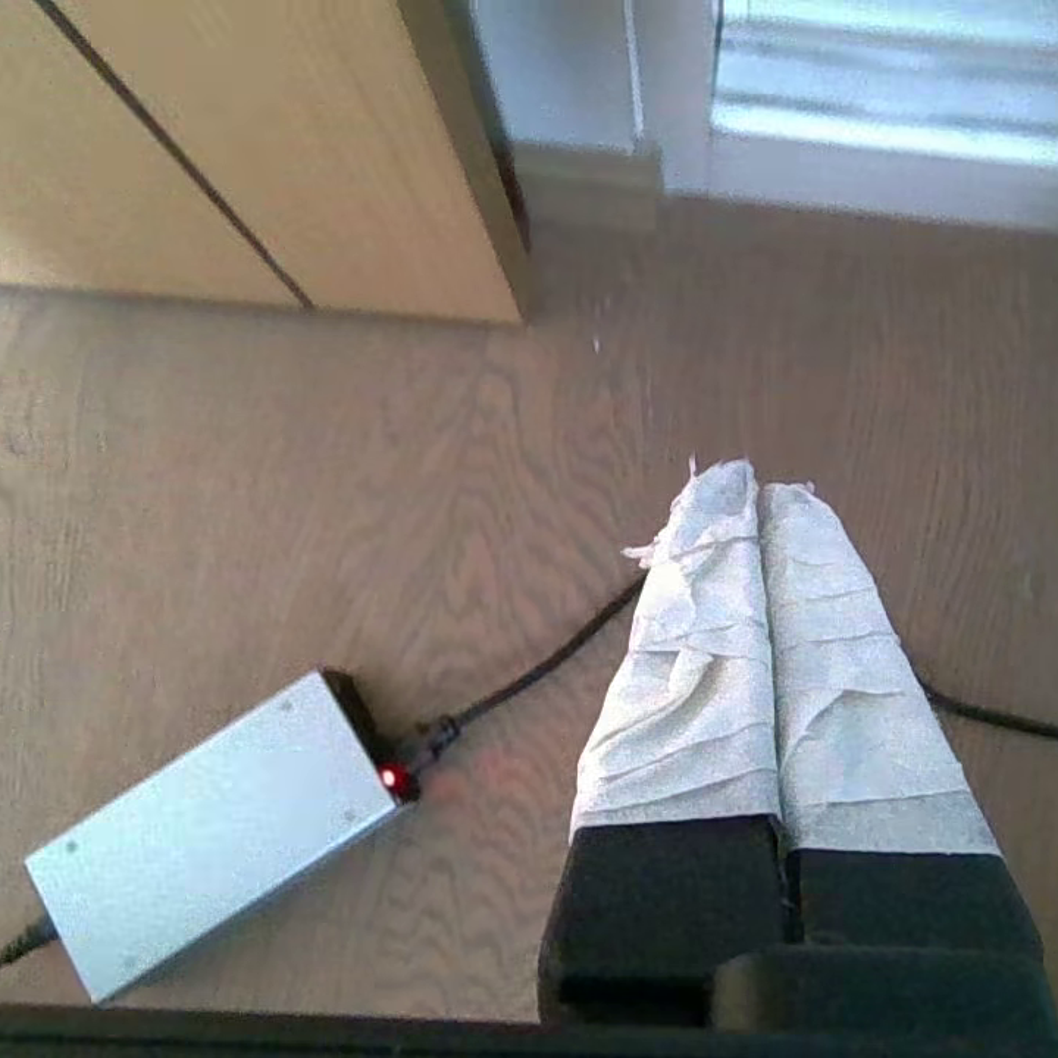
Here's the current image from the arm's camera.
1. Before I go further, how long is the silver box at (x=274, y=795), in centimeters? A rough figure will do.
22
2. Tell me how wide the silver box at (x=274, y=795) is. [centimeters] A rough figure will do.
10
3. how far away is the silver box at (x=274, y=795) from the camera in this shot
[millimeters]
600
